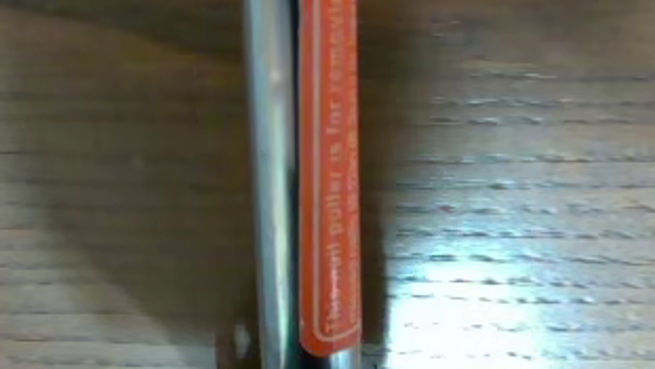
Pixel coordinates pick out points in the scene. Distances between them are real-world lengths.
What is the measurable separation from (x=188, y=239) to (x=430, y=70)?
0.039 meters

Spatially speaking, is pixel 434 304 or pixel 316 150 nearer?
pixel 316 150

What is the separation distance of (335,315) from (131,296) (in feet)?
0.136

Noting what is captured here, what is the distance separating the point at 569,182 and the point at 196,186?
0.048 meters

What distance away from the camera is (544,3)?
0.256 feet

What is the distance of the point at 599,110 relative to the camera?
0.084 meters

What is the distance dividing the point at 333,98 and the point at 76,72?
0.037 metres

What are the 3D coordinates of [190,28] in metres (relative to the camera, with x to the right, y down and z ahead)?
(-0.016, -0.018, 0.080)

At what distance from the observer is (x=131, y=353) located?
0.332 ft

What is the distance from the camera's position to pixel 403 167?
8.8 cm

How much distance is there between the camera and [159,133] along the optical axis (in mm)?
86

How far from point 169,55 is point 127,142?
1.3 centimetres

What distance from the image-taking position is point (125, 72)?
8.3 cm

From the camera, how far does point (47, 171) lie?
0.088 meters

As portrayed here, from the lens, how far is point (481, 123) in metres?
0.085

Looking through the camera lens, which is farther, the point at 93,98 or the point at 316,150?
the point at 93,98

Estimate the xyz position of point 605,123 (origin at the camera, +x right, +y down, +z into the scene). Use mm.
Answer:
(35, -8, 85)

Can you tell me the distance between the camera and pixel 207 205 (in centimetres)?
9.0

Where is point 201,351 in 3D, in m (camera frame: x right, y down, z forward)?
(-0.019, 0.024, 0.101)

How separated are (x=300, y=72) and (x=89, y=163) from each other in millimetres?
39
